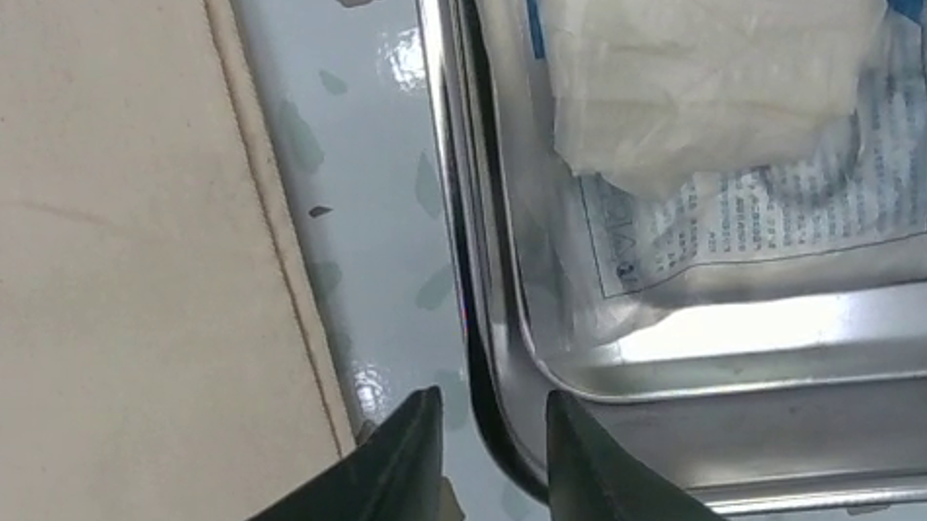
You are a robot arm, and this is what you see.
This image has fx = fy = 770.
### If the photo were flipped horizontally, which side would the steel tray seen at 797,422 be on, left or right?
Left

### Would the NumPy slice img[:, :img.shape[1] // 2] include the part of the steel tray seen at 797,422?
No

